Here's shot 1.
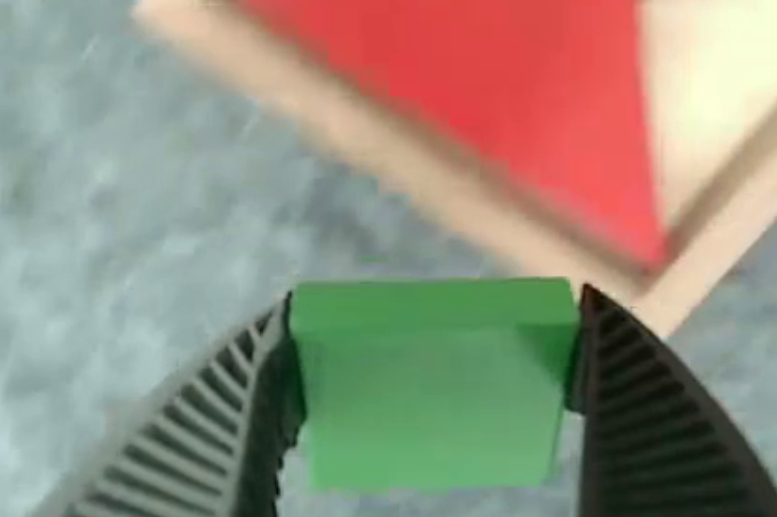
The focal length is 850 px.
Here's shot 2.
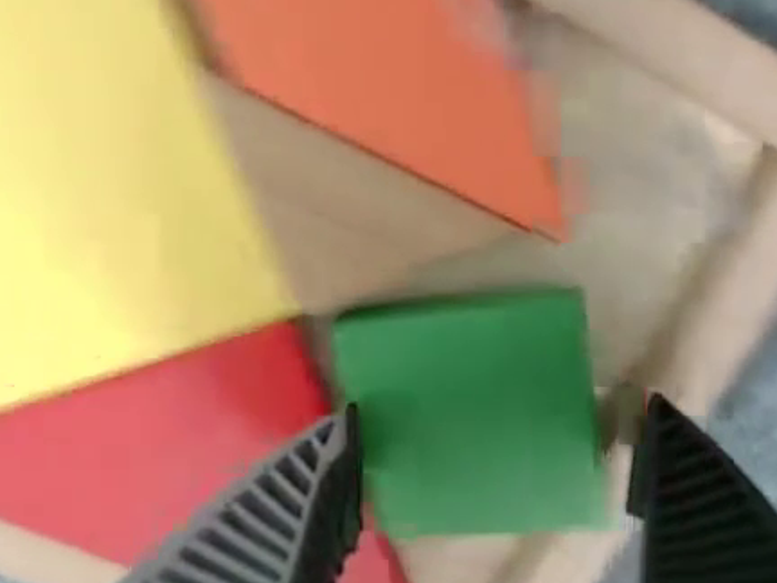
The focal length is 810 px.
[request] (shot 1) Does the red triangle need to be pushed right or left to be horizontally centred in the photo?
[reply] left
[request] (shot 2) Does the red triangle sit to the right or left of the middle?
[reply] left
